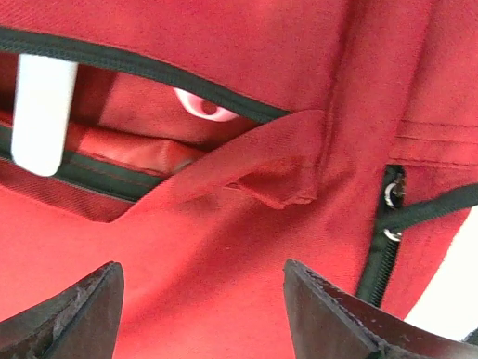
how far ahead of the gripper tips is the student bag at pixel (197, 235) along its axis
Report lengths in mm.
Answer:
41 mm
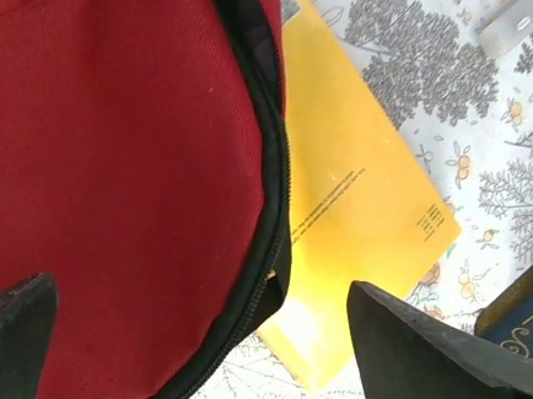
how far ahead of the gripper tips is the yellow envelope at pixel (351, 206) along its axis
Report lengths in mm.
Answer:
133 mm
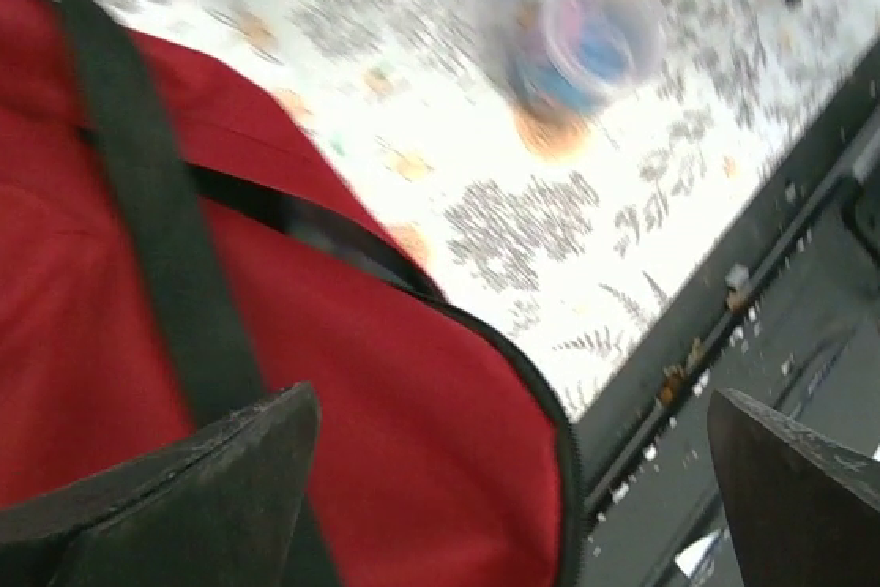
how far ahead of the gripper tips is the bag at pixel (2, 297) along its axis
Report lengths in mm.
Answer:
49 mm
